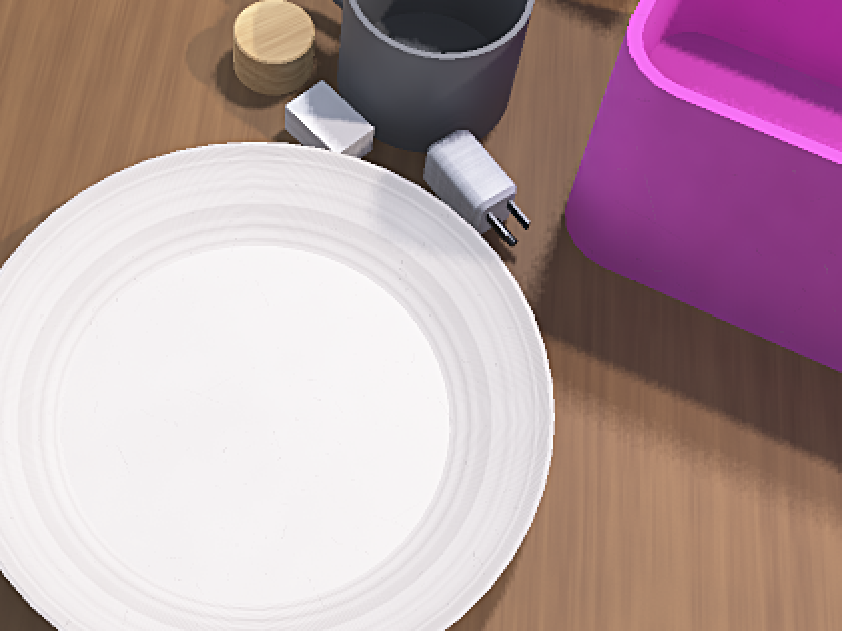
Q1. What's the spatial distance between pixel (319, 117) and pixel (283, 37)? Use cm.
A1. 4.7

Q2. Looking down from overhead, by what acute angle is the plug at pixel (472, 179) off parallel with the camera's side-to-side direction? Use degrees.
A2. 54

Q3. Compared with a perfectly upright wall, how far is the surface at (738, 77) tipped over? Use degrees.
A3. 90

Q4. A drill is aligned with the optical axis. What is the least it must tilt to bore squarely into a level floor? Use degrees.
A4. 28

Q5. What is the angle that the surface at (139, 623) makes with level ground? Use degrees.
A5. 31

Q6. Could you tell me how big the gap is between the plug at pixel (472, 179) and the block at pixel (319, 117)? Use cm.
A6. 3.0

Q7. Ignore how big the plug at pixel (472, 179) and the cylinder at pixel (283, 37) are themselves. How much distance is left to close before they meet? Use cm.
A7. 8.1

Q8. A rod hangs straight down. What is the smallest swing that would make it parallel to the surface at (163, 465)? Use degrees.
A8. 90

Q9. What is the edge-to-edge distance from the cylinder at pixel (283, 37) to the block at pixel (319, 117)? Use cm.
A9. 1.4

